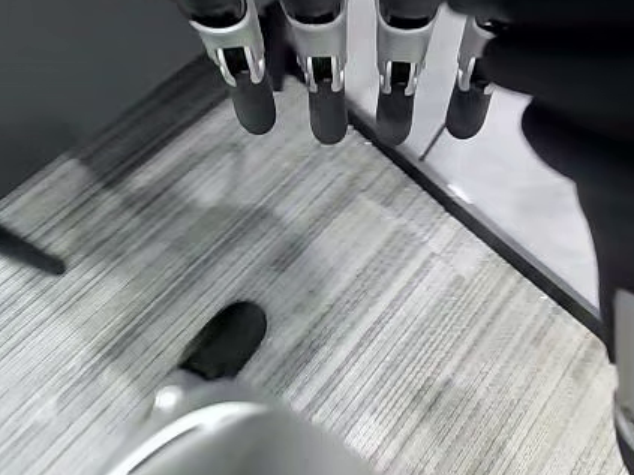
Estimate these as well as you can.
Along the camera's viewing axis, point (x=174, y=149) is 69.2 cm out.
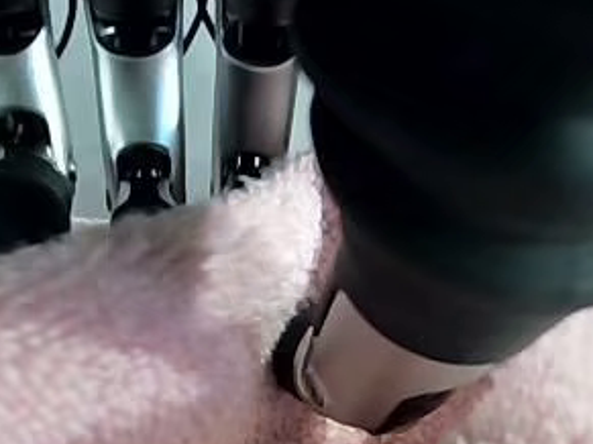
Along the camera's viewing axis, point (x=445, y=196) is 6.5 cm out.
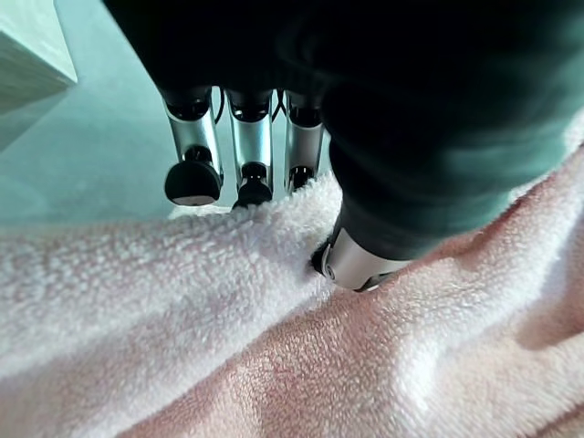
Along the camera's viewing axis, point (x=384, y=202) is 6.6 cm out.
